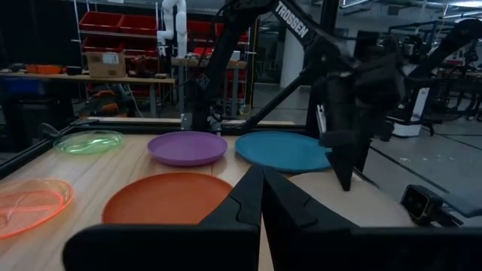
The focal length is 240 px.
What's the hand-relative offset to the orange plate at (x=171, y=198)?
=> Left by 0.136 m, down by 0.189 m and forward by 0.268 m
